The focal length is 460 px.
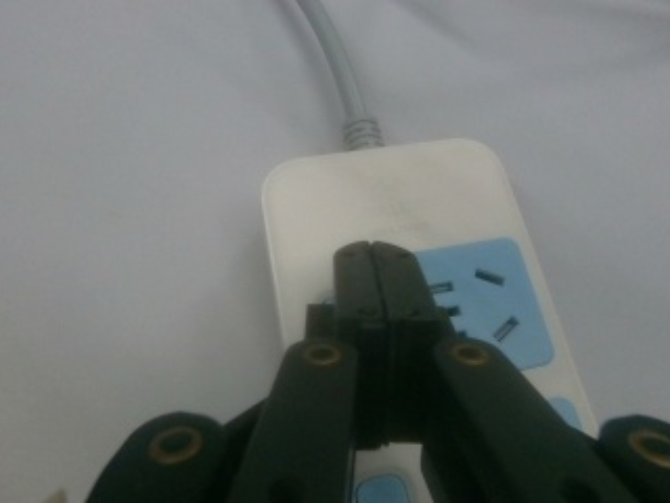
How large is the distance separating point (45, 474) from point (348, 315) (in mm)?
103

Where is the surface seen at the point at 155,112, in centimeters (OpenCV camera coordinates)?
(-6.4, -5.0, 16.2)

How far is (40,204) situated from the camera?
5.73 inches

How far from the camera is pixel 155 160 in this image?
0.15 m

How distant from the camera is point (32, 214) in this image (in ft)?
0.47

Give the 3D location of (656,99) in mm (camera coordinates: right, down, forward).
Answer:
(132, -62, 187)

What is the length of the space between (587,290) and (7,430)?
181 millimetres

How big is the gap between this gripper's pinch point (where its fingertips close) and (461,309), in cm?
2.6

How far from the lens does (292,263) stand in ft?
0.38

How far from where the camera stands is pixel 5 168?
0.15 metres

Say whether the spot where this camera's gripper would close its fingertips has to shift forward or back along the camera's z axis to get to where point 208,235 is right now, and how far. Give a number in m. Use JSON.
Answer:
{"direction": "forward", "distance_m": 0.035}

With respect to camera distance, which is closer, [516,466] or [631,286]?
[516,466]

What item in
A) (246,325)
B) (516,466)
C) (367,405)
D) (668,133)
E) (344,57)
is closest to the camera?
(516,466)

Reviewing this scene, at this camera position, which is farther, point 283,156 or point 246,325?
point 283,156

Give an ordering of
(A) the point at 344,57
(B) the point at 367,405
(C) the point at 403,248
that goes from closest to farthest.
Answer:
(B) the point at 367,405 → (C) the point at 403,248 → (A) the point at 344,57

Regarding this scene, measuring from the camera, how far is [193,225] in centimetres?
14.8

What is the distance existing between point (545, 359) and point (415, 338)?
0.176 ft

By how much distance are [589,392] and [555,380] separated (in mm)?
41

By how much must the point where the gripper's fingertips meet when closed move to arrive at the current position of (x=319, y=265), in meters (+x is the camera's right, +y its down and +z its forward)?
(-0.012, -0.003, 0.004)

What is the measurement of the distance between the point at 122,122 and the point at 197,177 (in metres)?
0.04

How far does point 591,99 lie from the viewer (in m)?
0.18

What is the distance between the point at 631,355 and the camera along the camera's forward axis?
14.8 cm

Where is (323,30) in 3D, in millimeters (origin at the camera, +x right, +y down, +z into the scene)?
(-4, -82, 168)

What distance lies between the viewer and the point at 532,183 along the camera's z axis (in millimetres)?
167

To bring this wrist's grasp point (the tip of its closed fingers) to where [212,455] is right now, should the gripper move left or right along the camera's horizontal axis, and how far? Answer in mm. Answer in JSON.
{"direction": "left", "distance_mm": 22}

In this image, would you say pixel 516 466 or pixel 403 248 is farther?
pixel 403 248

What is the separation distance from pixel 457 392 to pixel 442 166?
0.08 metres
